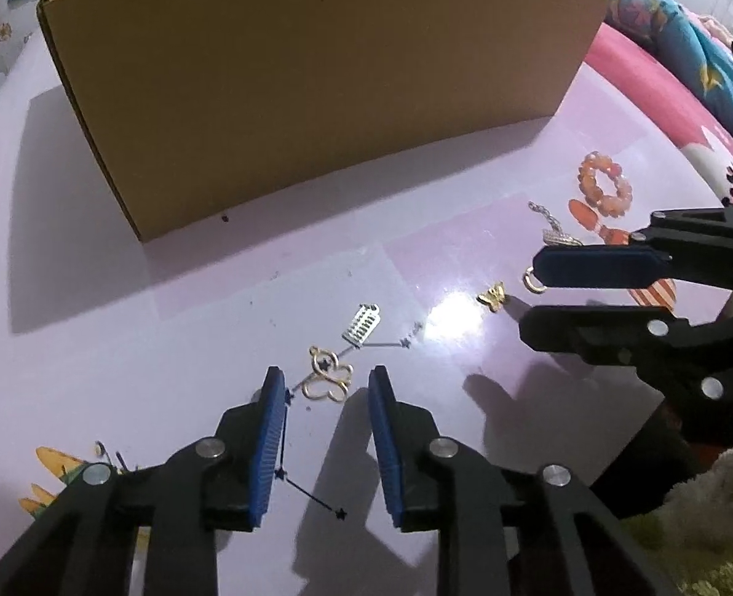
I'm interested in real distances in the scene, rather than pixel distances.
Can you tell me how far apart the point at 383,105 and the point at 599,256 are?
116 mm

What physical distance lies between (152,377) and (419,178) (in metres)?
0.150

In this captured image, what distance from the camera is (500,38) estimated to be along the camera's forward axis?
0.484 ft

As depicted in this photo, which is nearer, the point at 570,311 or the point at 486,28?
the point at 570,311

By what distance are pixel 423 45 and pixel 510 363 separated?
13.6 cm

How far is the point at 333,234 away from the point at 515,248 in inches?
3.42

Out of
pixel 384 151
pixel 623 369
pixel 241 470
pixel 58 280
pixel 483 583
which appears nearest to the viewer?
pixel 483 583

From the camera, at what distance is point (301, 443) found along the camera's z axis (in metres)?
0.118

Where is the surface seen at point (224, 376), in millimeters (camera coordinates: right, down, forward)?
(-49, 28, 123)

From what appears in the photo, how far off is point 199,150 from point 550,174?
0.194 m

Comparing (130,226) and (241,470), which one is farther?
(130,226)

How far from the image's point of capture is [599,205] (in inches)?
7.91

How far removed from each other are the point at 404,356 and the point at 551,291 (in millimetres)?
81

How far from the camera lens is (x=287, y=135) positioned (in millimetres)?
141

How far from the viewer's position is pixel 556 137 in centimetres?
22.7

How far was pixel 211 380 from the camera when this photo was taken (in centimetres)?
12.2

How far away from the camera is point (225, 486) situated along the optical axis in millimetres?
66

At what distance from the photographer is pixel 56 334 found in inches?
4.55

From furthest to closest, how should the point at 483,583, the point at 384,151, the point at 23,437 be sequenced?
the point at 384,151
the point at 23,437
the point at 483,583

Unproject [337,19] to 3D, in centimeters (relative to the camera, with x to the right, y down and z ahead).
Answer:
(-0.7, -9.5, 10.3)

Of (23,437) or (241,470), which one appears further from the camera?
(23,437)

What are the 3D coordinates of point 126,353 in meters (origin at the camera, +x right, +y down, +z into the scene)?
(-0.089, 0.022, 0.119)

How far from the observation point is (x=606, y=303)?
0.554 ft
